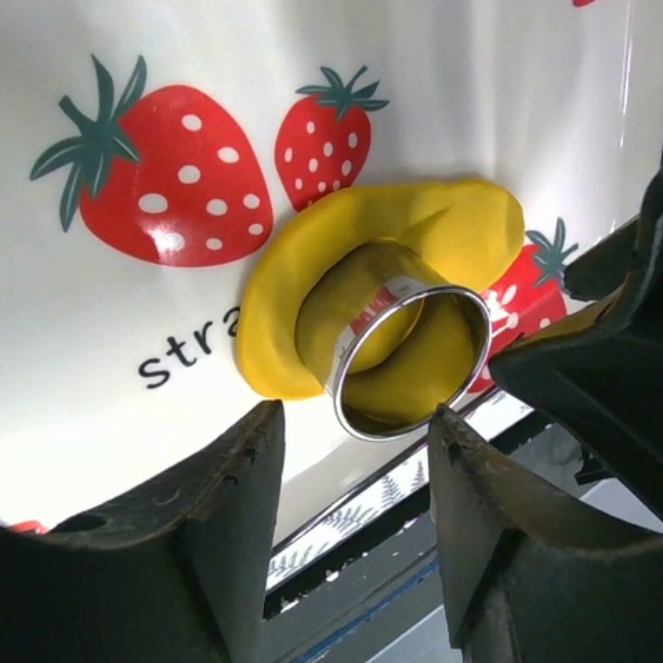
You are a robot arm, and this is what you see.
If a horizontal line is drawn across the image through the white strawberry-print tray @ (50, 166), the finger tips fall below it.
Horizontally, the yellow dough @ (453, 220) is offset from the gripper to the right.
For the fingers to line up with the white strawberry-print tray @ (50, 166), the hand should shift 69 millimeters left.
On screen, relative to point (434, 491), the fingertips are higher.
